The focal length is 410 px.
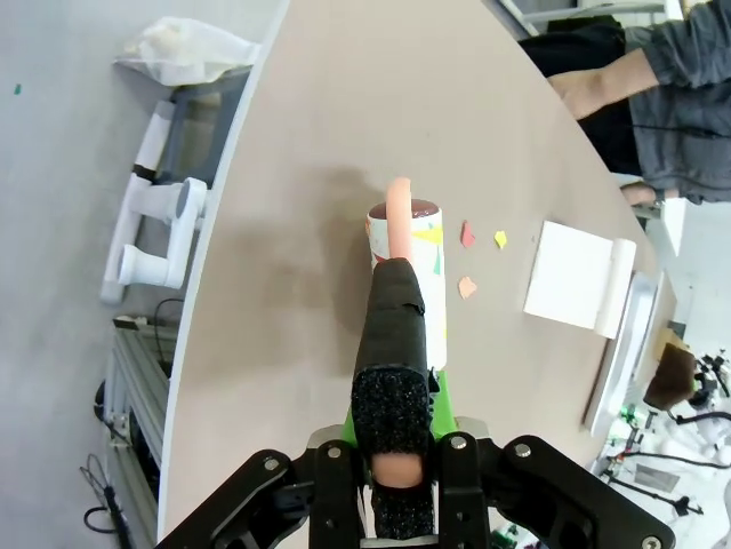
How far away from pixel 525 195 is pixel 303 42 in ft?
0.895

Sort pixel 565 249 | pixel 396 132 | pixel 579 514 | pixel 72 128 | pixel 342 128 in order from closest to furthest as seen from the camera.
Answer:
1. pixel 579 514
2. pixel 342 128
3. pixel 396 132
4. pixel 565 249
5. pixel 72 128

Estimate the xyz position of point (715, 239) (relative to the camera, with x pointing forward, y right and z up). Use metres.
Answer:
(2.820, 3.107, 0.512)

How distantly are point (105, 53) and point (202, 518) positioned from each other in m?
0.967

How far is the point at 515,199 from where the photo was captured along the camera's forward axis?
37.5 centimetres

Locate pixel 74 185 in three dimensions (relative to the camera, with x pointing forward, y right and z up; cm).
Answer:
(68.2, -62.6, 23.0)

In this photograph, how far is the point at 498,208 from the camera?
359mm

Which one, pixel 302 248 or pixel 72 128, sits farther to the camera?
pixel 72 128

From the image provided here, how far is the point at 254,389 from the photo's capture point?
0.756ft

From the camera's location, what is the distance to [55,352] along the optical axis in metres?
0.715

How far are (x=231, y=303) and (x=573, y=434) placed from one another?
0.772 metres

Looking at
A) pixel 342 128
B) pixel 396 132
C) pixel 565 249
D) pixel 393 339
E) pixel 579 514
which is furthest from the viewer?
pixel 565 249

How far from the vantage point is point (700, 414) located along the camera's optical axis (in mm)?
879

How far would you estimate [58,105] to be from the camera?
61.0cm

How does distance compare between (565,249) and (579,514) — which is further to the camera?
(565,249)

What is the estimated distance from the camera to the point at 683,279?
305.3cm

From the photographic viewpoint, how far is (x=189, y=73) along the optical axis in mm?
658

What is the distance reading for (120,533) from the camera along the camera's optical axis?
22.32 inches

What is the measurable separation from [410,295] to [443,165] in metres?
0.190

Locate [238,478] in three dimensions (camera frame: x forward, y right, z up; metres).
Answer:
(0.093, -0.034, -0.046)

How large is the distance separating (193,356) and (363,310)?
0.116 m

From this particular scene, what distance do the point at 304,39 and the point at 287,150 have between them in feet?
0.216

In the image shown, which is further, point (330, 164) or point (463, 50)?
point (463, 50)
